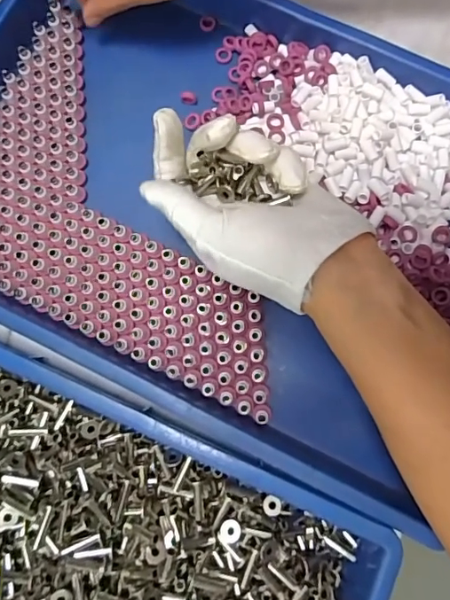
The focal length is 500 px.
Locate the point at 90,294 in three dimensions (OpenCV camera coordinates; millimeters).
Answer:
(-89, -9, 345)

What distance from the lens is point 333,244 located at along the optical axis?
0.769ft

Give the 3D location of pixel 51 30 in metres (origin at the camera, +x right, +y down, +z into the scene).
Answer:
(-0.131, -0.209, 0.355)

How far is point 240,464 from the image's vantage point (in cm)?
31.3

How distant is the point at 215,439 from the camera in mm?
318

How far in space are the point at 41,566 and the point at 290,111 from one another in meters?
0.331

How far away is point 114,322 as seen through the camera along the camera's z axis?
344mm

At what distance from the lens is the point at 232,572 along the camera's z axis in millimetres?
322

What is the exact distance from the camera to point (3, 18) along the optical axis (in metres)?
0.335

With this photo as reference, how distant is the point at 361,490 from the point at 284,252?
0.535 feet

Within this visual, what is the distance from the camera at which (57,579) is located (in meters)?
0.314

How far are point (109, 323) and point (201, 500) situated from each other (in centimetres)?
12.4

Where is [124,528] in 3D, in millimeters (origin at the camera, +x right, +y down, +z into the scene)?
(-57, 128, 319)

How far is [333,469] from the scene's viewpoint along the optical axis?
321 mm

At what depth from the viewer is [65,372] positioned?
0.324 metres
